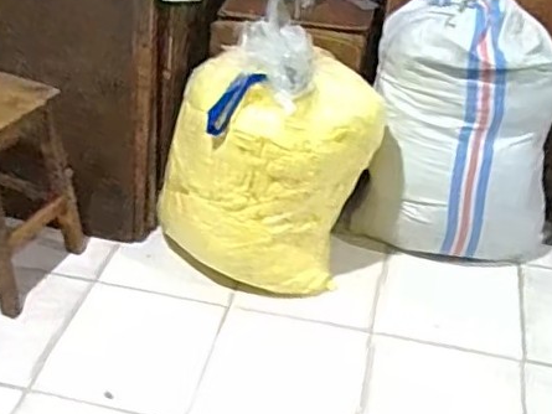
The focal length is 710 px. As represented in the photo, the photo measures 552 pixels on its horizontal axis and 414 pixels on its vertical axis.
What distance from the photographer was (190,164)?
192.0 cm

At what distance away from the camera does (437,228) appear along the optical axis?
2.079 meters

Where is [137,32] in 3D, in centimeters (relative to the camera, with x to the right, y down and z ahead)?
(-38.6, -48.4, 198.8)

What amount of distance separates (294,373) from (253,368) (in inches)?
4.15

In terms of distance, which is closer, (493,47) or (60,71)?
(493,47)

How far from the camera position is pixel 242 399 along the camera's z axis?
174.4cm

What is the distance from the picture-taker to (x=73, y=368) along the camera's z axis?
1.805 meters

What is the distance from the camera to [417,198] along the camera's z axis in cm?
207.7

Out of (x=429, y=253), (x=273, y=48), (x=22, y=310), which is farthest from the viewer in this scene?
(x=429, y=253)

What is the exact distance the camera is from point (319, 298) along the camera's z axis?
6.737 ft

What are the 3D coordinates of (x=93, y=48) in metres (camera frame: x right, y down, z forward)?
(-0.520, -0.451, 2.042)

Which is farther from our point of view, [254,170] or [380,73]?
[380,73]

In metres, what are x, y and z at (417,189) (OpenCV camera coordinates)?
(0.411, -0.052, 2.068)

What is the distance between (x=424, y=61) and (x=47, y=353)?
1236mm

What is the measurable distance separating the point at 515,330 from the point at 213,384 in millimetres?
853

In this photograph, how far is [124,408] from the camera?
173.3 centimetres

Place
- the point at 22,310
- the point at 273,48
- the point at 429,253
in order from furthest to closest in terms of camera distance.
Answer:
the point at 429,253 → the point at 22,310 → the point at 273,48

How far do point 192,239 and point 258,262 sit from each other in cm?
20.2

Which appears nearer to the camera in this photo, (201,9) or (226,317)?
(226,317)

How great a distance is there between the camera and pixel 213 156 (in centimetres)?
184.9

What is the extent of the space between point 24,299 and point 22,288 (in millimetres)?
41

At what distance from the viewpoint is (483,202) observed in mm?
2006

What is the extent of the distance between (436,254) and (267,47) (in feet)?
2.728
